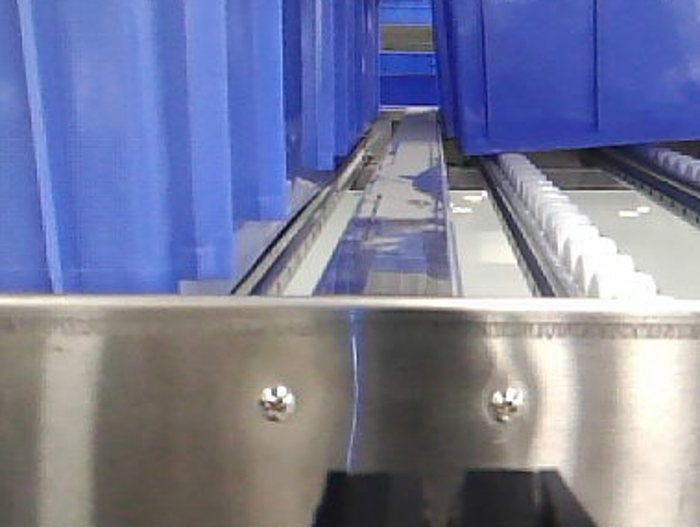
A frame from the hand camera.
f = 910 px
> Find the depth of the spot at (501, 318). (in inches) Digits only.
9
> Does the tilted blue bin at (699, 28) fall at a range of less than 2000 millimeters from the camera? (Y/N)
Y
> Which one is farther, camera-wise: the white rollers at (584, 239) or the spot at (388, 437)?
white rollers at (584, 239)
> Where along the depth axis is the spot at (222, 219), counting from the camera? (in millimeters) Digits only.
268
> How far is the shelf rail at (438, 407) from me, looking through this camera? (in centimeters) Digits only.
23
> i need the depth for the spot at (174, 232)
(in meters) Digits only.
0.26
